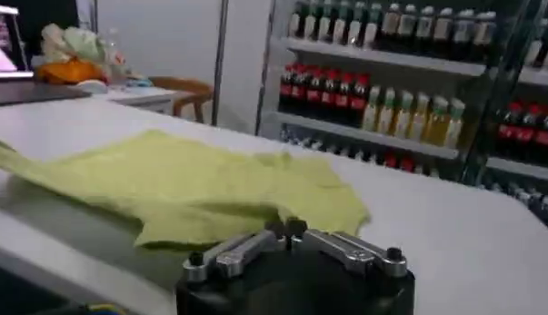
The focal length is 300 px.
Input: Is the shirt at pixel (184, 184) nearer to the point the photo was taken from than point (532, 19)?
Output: yep
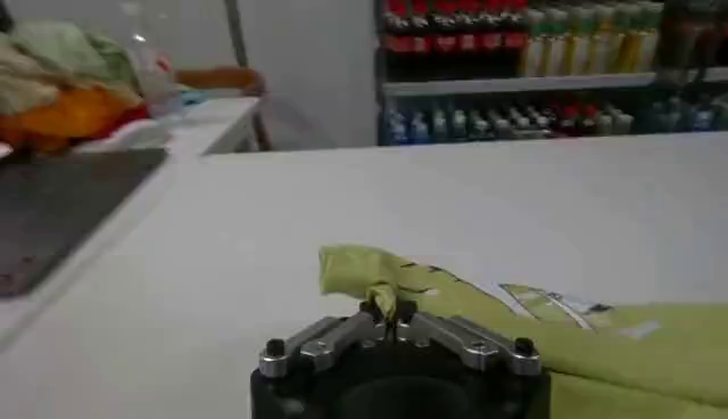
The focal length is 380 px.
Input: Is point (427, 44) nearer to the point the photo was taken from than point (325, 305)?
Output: nope
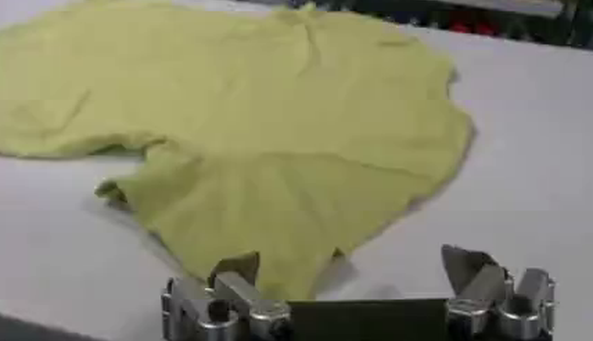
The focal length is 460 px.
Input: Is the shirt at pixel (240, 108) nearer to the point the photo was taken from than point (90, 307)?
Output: nope
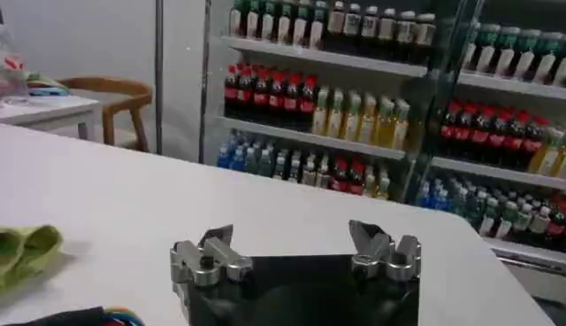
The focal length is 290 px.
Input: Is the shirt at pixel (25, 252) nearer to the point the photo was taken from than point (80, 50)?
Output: yep
